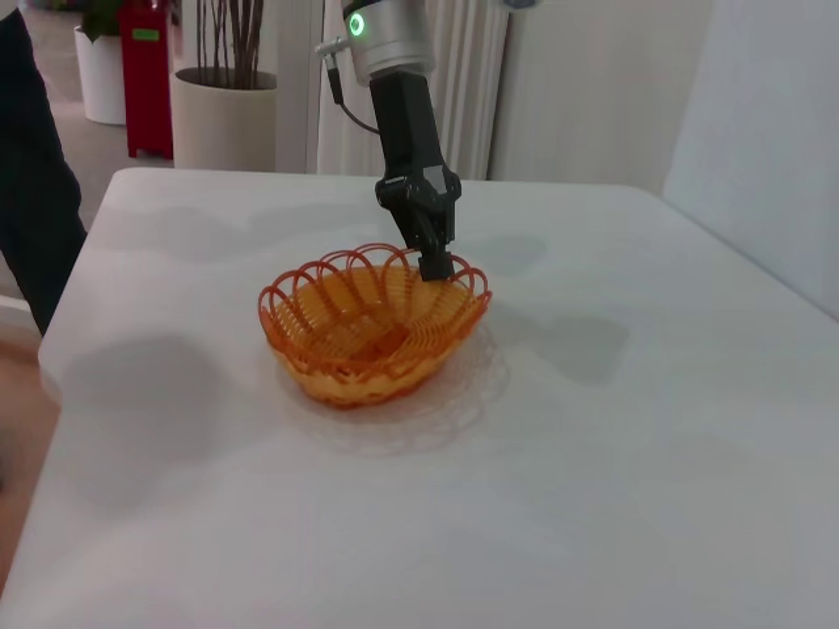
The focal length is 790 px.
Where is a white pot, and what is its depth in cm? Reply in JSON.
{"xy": [100, 59], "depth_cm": 326.7}
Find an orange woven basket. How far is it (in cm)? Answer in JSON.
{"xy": [359, 330], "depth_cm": 53.5}
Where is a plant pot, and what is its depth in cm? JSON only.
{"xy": [223, 127], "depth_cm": 219.4}
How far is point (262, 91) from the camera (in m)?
2.187
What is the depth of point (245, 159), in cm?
223.9
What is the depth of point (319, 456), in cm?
41.9
